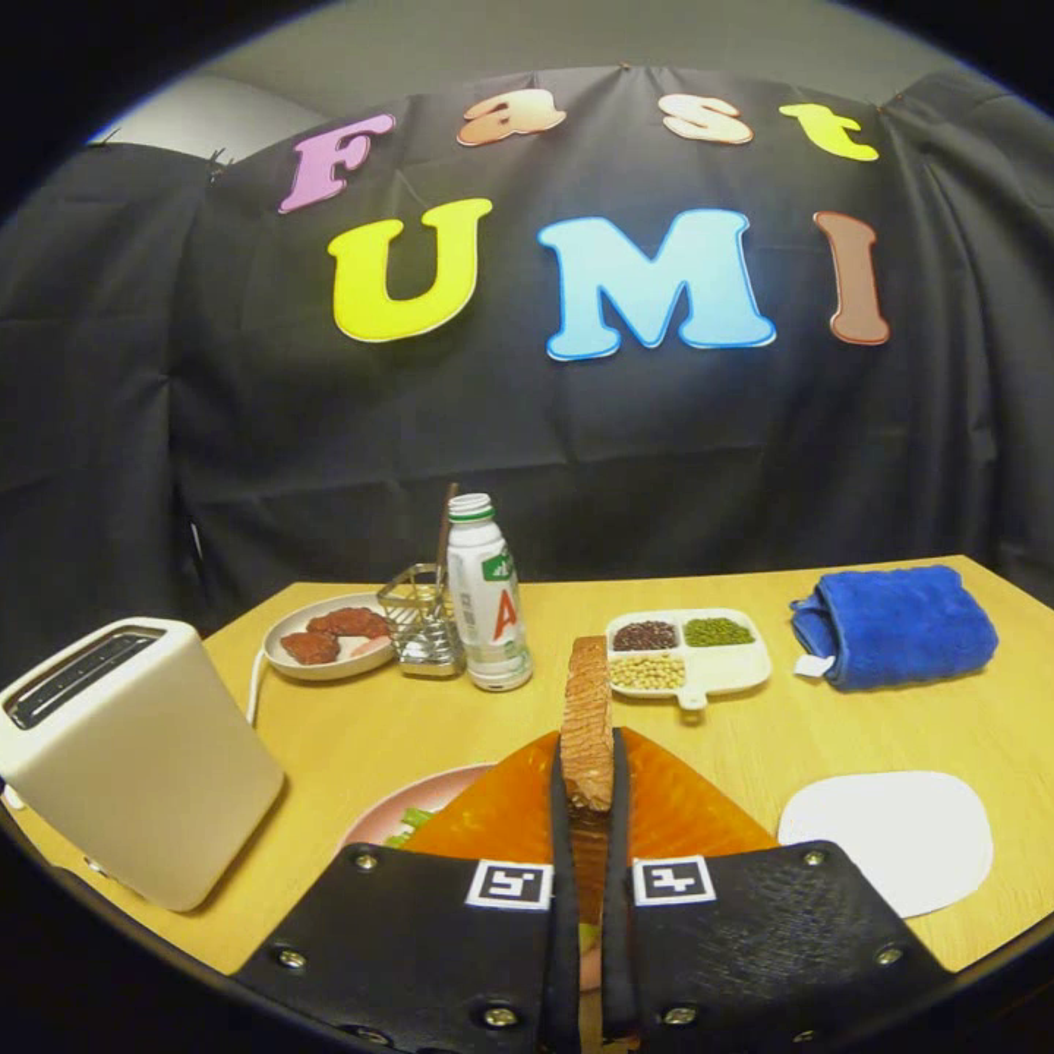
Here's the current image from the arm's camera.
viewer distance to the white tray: 199 millimeters
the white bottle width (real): 62 millimeters
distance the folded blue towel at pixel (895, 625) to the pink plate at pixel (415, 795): 410 millimeters
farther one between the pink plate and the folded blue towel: the folded blue towel
